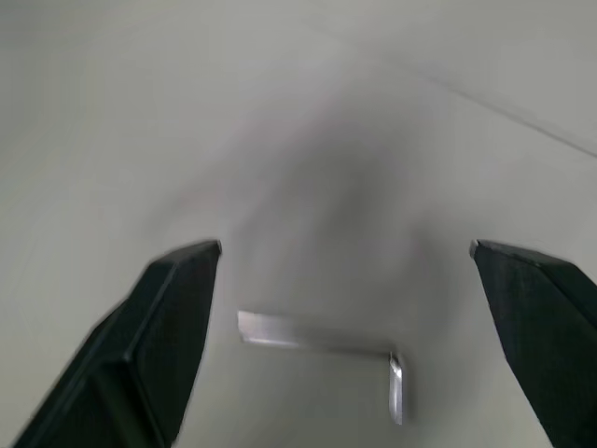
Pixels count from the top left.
lens-to-loose key near 322,342 distance: 13.5 cm.
lens-to-point 563,280 distance: 6.9 cm.
lens-to-point 261,321 distance: 13.7 cm.
lens-to-point 148,313 distance: 6.3 cm.
lens-to-point 375,194 distance: 16.2 cm.
